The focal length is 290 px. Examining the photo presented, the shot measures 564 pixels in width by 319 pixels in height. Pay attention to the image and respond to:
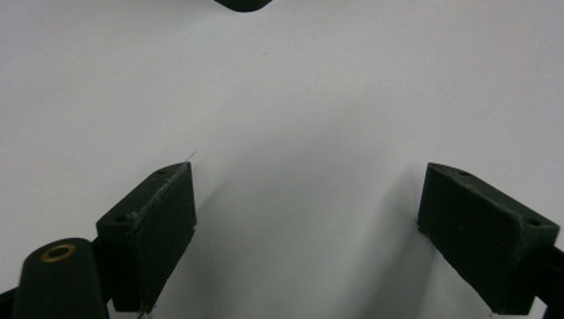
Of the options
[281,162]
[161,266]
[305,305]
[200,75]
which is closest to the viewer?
[161,266]

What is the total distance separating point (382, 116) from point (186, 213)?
91 millimetres

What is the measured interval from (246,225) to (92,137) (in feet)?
0.259

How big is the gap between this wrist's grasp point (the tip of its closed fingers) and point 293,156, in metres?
0.012

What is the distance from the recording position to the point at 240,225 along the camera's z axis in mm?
106

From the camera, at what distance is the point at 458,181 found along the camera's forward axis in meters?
0.073

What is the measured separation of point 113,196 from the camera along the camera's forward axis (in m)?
0.112

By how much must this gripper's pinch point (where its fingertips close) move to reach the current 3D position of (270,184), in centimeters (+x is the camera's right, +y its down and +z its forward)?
(-1.4, 0.2, 0.0)

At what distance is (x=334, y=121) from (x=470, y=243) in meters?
0.073

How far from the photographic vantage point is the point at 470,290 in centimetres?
8.4

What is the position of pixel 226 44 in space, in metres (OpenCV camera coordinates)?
(-0.029, -0.060, 0.150)

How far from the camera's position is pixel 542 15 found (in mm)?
158

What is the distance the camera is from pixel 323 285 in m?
0.097

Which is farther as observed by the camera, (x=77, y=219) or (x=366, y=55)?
(x=366, y=55)

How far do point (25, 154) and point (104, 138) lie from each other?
0.032 m

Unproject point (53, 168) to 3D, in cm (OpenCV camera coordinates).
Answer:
(-9.4, 0.3, 11.8)

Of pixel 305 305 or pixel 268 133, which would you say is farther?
pixel 268 133

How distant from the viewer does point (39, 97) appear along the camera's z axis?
0.134 metres

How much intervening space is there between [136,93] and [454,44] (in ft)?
0.528

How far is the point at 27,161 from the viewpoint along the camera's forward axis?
11.9 centimetres

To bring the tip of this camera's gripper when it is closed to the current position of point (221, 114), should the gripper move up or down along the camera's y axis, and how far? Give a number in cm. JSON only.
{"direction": "up", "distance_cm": 2.8}

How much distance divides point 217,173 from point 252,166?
1.4cm

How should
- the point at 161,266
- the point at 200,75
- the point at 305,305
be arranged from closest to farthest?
the point at 161,266
the point at 305,305
the point at 200,75

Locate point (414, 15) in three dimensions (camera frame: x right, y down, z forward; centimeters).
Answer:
(7.4, -8.1, 16.0)

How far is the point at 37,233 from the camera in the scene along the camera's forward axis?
105 millimetres

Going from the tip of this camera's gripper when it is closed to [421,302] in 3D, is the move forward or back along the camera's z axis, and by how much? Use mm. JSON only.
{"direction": "back", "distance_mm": 20}
